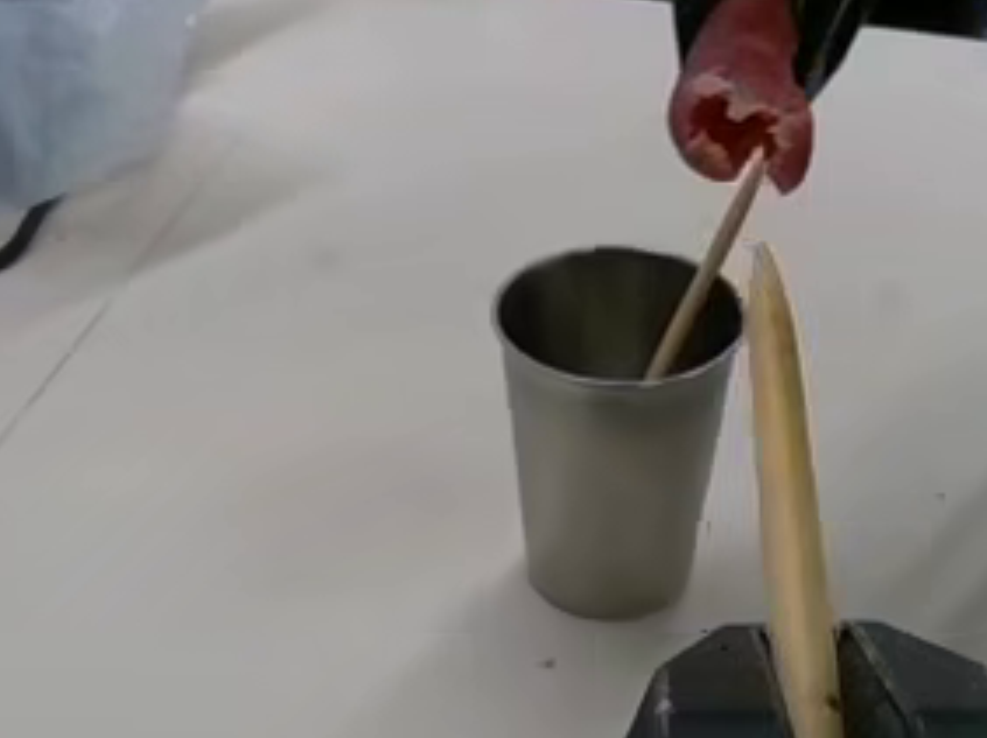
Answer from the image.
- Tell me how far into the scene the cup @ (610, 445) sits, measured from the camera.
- Somewhere near 0.324 metres.
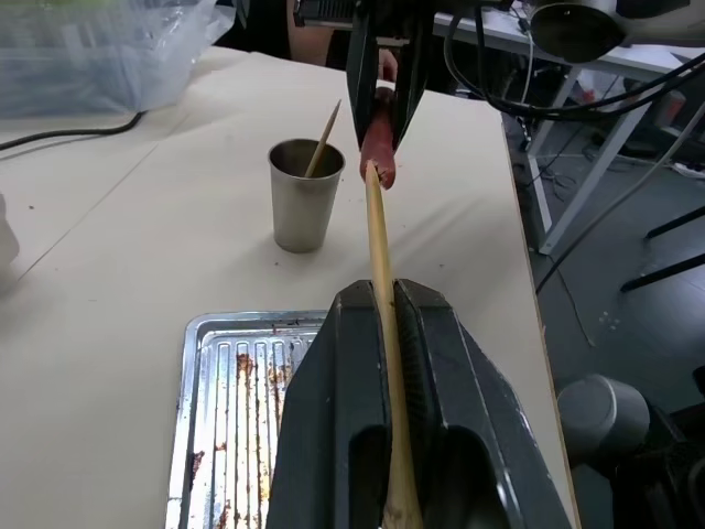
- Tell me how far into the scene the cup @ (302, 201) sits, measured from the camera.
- Somewhere near 0.339 metres.
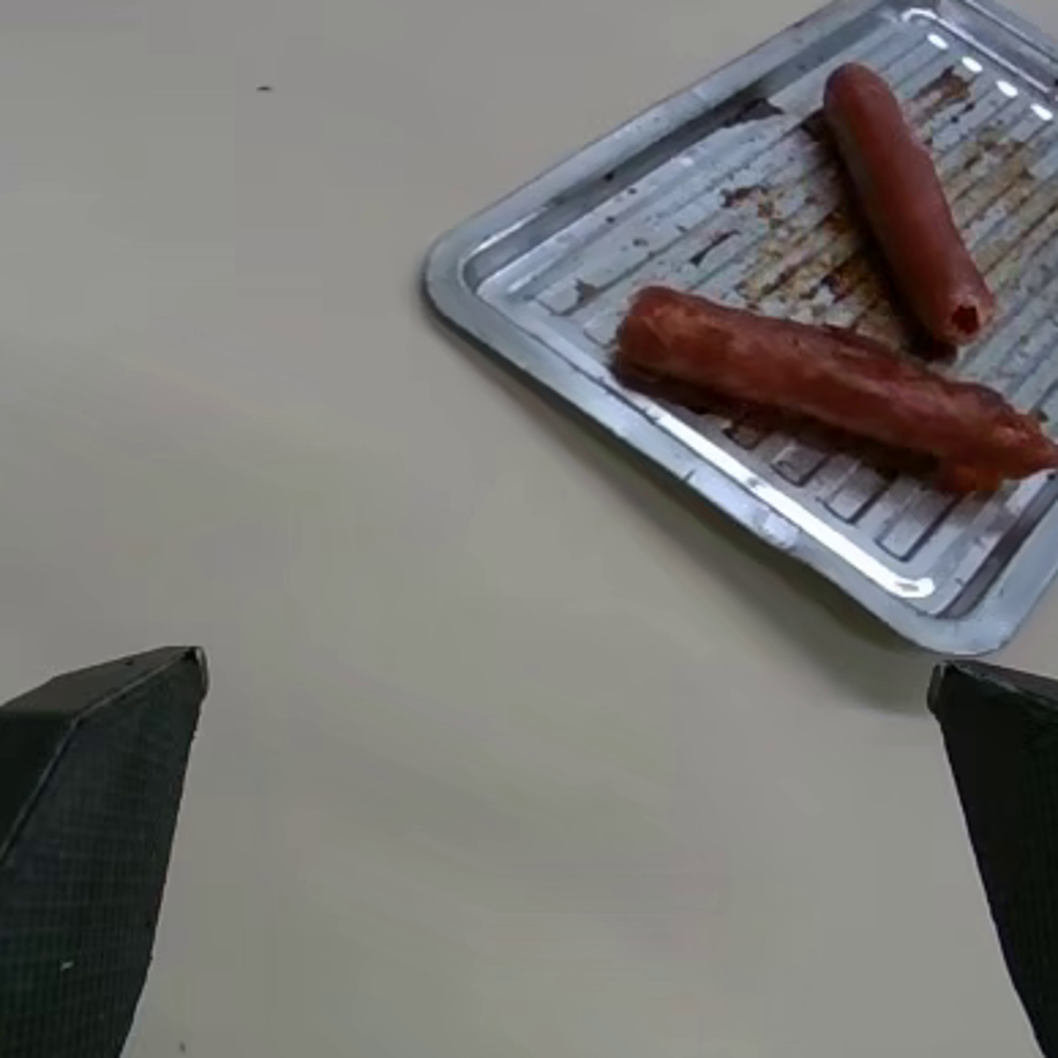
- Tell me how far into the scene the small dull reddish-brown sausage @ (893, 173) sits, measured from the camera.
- Somewhere near 0.255 metres.
